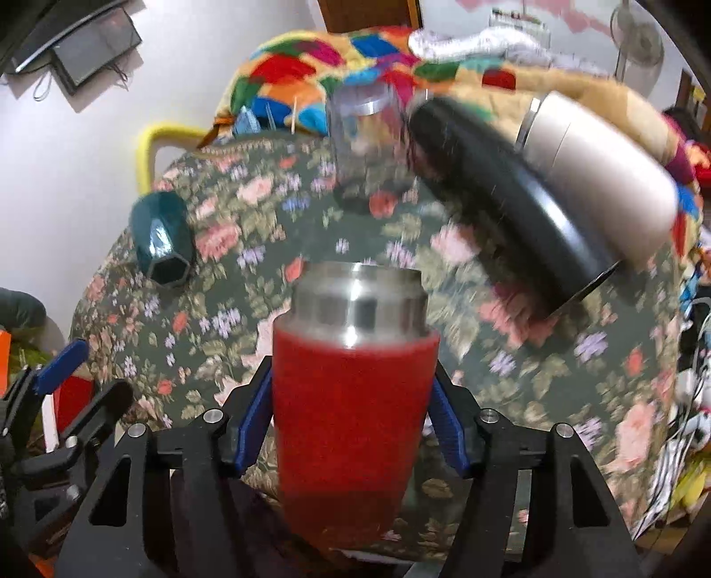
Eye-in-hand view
How far away does pixel [395, 322] sit from the point where this was shot? A rough figure will do. Spell it out.
eight centimetres
Please give distance of pixel [179, 143] from pixel [444, 178]. A rough figure will do. Spell it out.
one hundred forty-five centimetres
How far from the camera would you say pixel [444, 178] is? A rough figure will do. Spell it out.
twenty-one centimetres
need distance pixel [395, 322] to pixel [352, 122]
A rough figure will do. Spell it out.
sixteen centimetres
Give me the range from the camera to pixel [352, 122]. A rough figure will do. Spell it out.
seventeen centimetres
What's the camera's distance to pixel [258, 349]? A rough figure will do. Spell it out.
nineteen centimetres
How much is the distance from pixel [220, 255] to pixel [258, 349]? A rough figure will do. Spell it out.
eleven centimetres
